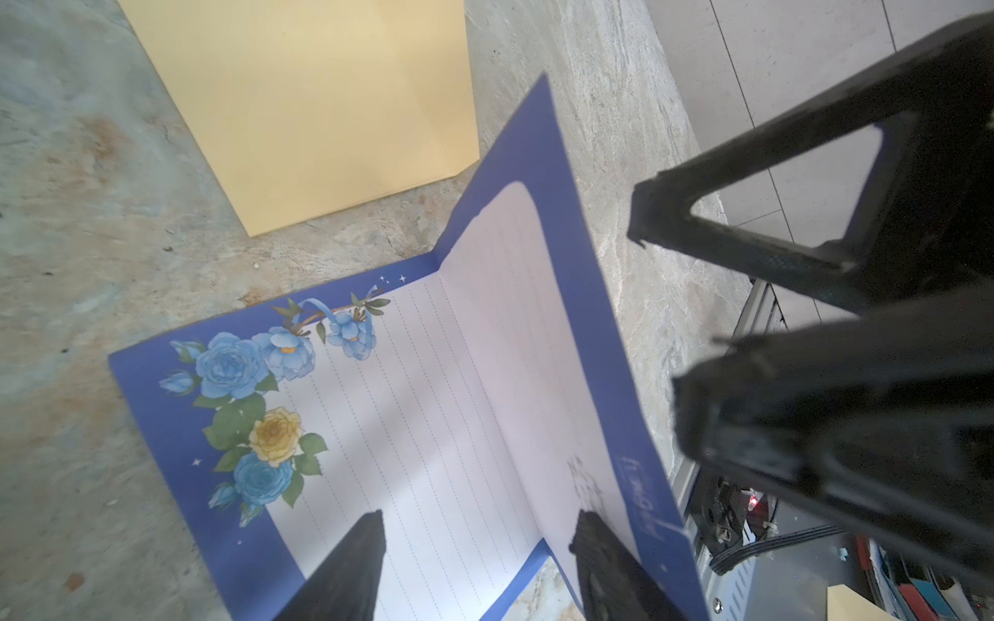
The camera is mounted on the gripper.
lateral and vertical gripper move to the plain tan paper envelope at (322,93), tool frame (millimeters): left 70, then up 107
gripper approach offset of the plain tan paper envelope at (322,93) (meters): 0.13
